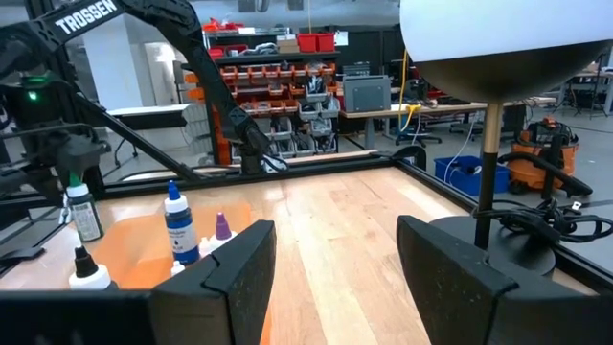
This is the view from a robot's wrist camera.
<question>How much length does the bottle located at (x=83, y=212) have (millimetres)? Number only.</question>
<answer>118</answer>
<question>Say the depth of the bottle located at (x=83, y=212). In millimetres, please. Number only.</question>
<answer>523</answer>
